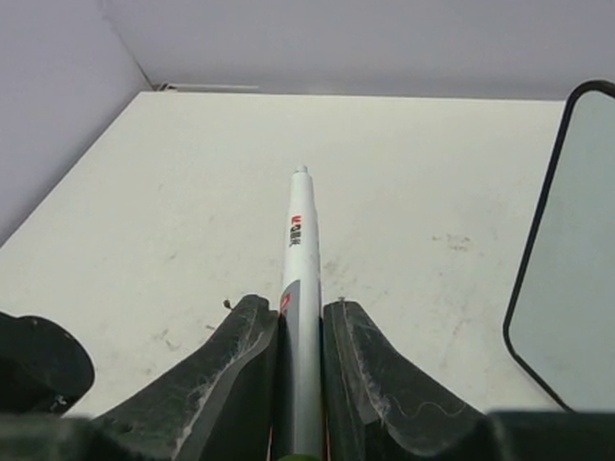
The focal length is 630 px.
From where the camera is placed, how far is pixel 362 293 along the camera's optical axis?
1.860 feet

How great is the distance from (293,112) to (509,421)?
0.790 m

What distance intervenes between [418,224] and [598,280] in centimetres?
24.4

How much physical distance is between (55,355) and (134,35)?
69.8 centimetres

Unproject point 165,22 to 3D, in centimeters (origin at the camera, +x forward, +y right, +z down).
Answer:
(86.9, -19.7, -29.0)

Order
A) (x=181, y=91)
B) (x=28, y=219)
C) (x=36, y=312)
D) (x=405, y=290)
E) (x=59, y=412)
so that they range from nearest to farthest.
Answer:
(x=59, y=412) < (x=405, y=290) < (x=36, y=312) < (x=28, y=219) < (x=181, y=91)

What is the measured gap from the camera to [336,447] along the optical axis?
90 millimetres

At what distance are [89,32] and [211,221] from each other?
15.61 inches

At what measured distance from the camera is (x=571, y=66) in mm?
628

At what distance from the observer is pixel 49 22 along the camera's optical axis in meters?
0.852

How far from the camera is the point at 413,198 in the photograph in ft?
2.059

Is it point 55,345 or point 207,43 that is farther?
point 207,43

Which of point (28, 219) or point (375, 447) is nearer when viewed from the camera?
point (375, 447)

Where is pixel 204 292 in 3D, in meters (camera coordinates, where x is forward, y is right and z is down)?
(0.639, -0.105, 0.063)

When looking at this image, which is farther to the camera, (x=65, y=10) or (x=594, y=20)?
(x=65, y=10)

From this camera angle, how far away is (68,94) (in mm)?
892

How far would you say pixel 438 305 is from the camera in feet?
1.741

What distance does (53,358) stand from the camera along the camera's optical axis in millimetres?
340

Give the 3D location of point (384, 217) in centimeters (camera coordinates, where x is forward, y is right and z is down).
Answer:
(62.5, 7.7, -1.3)

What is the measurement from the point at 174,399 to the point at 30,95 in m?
0.867

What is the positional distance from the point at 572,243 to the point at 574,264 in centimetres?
1.4

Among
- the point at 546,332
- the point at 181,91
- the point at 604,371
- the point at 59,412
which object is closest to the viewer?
the point at 59,412

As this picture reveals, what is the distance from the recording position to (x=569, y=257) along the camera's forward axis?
385mm
